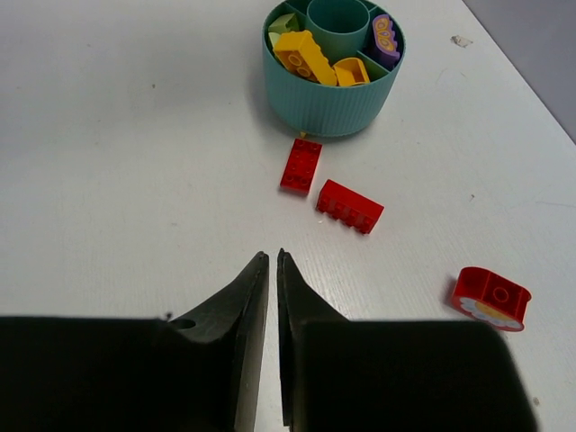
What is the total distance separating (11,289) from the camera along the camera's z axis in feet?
1.078

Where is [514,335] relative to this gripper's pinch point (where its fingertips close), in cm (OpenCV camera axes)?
(2.8, -0.6, -11.6)

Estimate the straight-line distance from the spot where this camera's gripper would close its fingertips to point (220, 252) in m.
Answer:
0.215

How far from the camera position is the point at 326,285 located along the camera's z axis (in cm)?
34.5

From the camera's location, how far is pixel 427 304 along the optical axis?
34.2 cm

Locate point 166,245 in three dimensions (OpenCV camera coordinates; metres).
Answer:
(-0.123, 0.024, 0.355)

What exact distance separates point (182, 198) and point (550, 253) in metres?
0.398

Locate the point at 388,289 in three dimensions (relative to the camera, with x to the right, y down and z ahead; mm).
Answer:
(98, 67, 347)

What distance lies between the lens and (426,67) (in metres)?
0.485

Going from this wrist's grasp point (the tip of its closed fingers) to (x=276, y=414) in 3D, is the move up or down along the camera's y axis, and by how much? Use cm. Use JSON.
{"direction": "down", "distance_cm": 14.6}

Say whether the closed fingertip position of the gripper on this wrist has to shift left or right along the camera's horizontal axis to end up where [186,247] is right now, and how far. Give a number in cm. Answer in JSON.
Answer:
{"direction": "left", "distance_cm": 9.6}

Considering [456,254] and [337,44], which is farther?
[456,254]

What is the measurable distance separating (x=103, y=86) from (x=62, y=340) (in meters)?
0.498

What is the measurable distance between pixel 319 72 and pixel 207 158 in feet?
0.519

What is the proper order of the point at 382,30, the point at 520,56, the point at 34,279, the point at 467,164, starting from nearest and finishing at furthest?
1. the point at 34,279
2. the point at 382,30
3. the point at 467,164
4. the point at 520,56

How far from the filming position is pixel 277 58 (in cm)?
34.7

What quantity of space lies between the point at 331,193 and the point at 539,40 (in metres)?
0.364

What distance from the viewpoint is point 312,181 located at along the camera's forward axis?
39.7 cm

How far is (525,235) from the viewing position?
37.9cm

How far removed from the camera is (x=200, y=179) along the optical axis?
0.391 m

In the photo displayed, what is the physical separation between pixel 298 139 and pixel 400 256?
0.170m

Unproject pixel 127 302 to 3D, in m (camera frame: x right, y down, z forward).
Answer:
(-0.151, 0.077, 0.329)

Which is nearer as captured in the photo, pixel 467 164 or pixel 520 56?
pixel 467 164

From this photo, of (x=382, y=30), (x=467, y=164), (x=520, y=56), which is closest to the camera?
(x=382, y=30)

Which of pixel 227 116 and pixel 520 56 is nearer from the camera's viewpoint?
pixel 227 116

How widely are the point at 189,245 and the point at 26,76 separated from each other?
0.328 metres

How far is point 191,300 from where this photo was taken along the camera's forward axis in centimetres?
33.3
